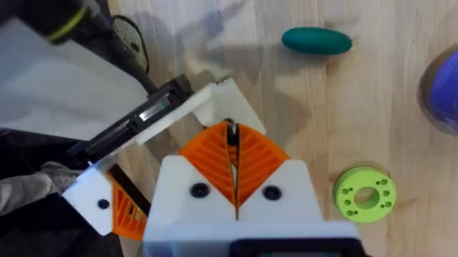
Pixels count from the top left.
**The dark green vegetable seen at column 312, row 40 and the lime-green disc seen at column 365, row 211: distance?**
The segment joining the dark green vegetable seen at column 312, row 40 and the lime-green disc seen at column 365, row 211 has a length of 269mm.

**narrower than 60mm, the dark green vegetable? Answer yes or no.**
yes

**Set the gripper width for the lime-green disc: how wide is it?**
The estimated width of the lime-green disc is 91mm.

**Need the dark green vegetable's length.**
The real-world length of the dark green vegetable comes to approximately 87mm.

**Let me know the depth of the lime-green disc.**
The z-distance from the camera to the lime-green disc is 397mm.

**What's the depth of the dark green vegetable in this frame?**
Judging by eye, the dark green vegetable is 330mm from the camera.

